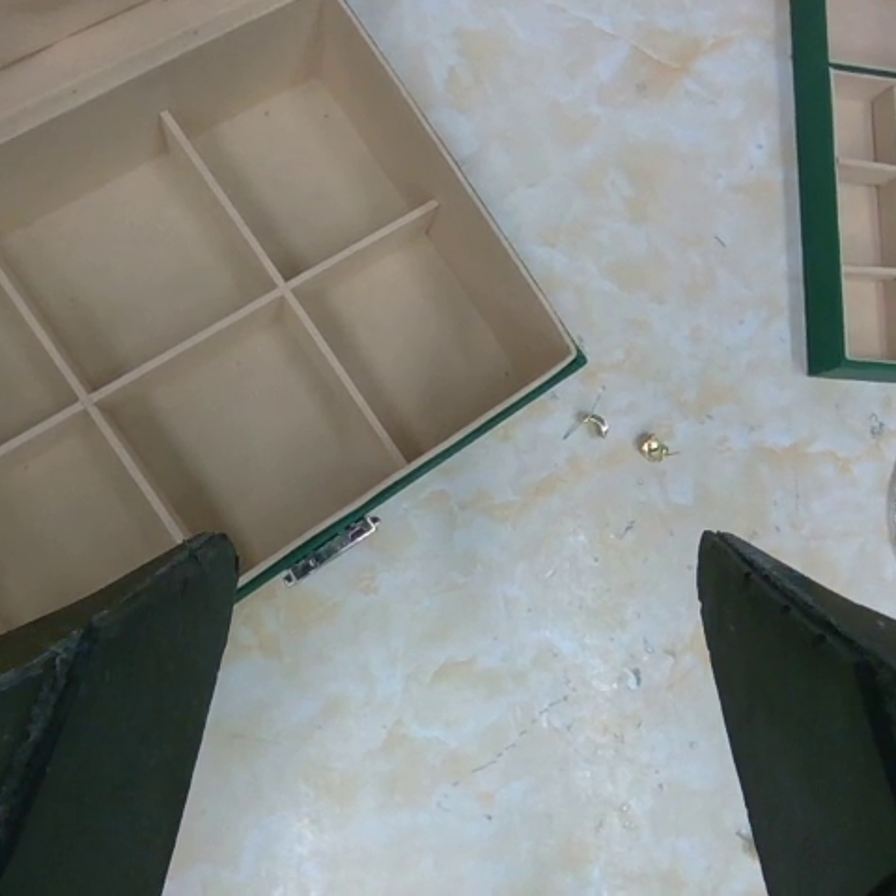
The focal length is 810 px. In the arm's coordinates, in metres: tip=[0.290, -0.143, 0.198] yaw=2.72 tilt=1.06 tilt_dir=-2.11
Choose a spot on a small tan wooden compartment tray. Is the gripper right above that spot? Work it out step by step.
Small tan wooden compartment tray: at (133, 335)
Spot straight below the gripper: (371, 576)
Error right in the image ≈ -0.095 m
Error up in the image ≈ 0.092 m
Image right, in the arm's axes = (cos(yaw), sin(yaw)) = (cos(2.72), sin(2.72)) = (-0.912, 0.409)
Image up, in the arm's axes = (-sin(yaw), cos(yaw)) = (-0.409, -0.912)
Move = error right × image right + error up × image up = -0.095 × (-0.912, 0.409) + 0.092 × (-0.409, -0.912) = (0.049, -0.123) m
Target = tip + move = (0.290, -0.143) + (0.049, -0.123) = (0.339, -0.266) m
Distance to move = √(0.049² + (-0.123)²) = 0.132 m
Lined up (within 0.02 m)? 0.132 ≥ 0.02, so no
